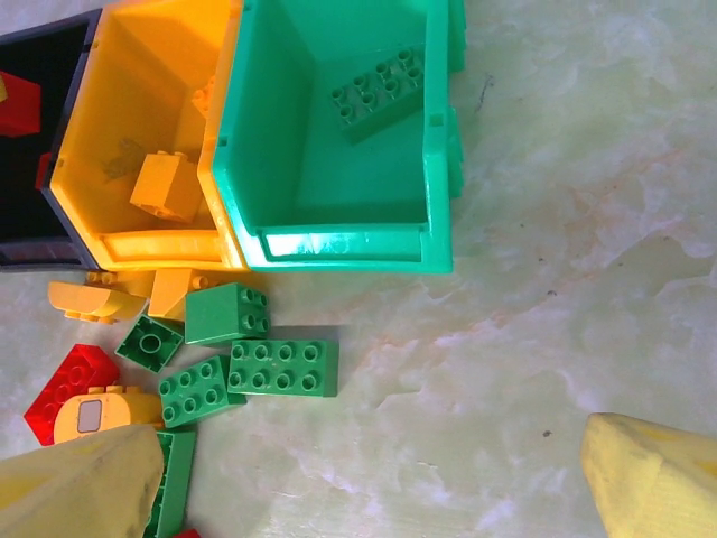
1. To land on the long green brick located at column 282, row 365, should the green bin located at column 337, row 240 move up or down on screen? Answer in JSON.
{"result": "down"}
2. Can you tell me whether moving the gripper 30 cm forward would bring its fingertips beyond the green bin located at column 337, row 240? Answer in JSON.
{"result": true}
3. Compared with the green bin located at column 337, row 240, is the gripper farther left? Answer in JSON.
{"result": false}
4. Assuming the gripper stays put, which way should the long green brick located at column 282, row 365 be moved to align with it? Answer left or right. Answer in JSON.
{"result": "right"}
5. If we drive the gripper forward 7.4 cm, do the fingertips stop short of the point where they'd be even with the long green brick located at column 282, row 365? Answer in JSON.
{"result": true}
